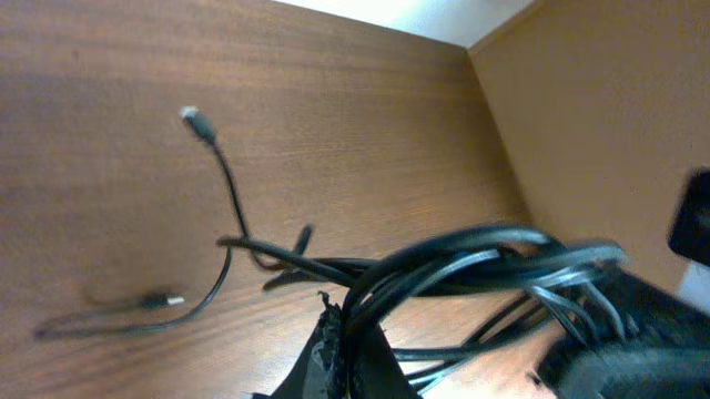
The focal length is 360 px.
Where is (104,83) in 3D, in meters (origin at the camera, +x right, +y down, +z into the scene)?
(-0.246, -0.114, 0.350)

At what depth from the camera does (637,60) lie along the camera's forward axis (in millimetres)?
642

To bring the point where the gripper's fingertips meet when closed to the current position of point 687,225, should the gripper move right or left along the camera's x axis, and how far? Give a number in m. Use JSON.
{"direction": "right", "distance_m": 0.154}

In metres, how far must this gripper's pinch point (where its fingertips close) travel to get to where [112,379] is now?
0.295

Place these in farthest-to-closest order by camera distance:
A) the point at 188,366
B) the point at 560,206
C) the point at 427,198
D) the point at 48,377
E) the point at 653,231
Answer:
the point at 560,206 > the point at 653,231 > the point at 427,198 > the point at 188,366 > the point at 48,377

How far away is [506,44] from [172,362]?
33.88 inches

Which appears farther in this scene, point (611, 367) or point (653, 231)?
point (653, 231)

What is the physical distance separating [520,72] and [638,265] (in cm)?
45.6

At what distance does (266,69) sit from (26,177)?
0.286 metres

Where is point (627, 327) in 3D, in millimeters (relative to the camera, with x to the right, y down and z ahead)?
(98, 46, 129)

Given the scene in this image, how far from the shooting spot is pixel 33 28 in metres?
0.328

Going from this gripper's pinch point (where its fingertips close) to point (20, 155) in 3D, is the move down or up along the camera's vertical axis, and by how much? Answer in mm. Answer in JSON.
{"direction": "up", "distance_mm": 70}

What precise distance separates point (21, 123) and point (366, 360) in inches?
15.01

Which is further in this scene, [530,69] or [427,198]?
[530,69]

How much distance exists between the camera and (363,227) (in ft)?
1.623

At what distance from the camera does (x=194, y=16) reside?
435mm

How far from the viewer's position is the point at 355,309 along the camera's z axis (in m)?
0.087

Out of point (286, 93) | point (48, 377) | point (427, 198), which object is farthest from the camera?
point (427, 198)

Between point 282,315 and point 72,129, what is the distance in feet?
0.876

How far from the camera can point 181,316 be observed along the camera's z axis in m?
0.330

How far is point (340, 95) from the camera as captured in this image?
548 millimetres

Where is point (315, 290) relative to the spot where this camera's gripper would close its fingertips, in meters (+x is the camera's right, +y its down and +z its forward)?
(-0.046, 0.072, 0.326)

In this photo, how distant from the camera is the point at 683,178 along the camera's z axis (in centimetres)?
61.6

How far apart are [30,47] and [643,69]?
87.3 cm

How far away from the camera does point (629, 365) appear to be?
0.123m

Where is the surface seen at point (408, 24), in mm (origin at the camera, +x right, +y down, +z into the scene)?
(104, -344, 704)

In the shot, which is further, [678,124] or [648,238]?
[648,238]
